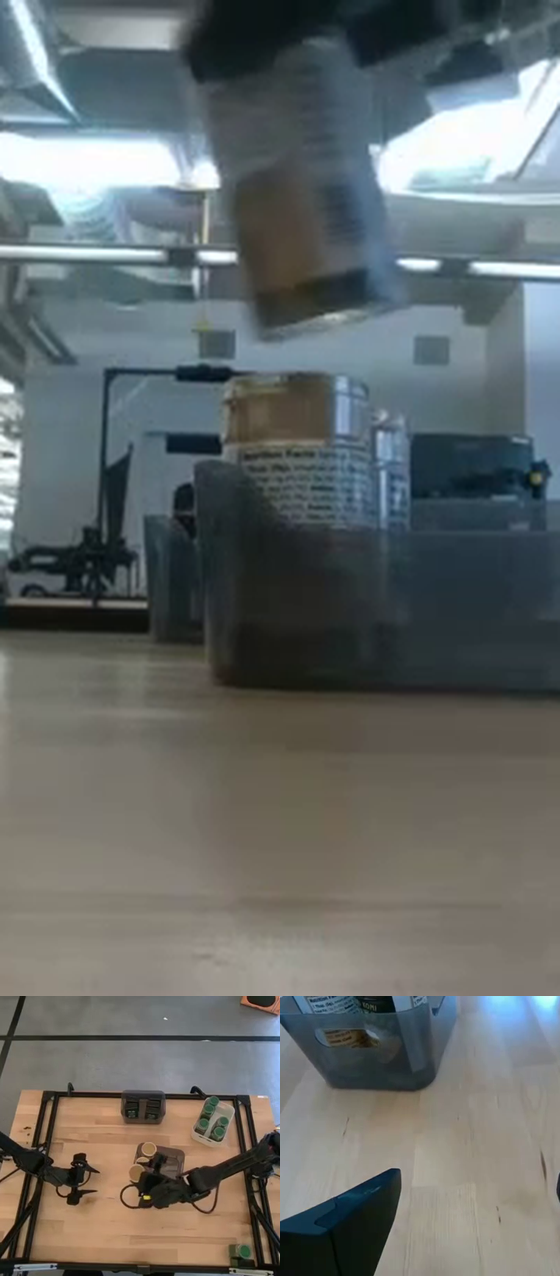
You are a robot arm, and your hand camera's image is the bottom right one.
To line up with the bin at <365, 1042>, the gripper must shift left.
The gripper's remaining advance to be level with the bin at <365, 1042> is 13.6 centimetres.
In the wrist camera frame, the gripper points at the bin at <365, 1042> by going up.
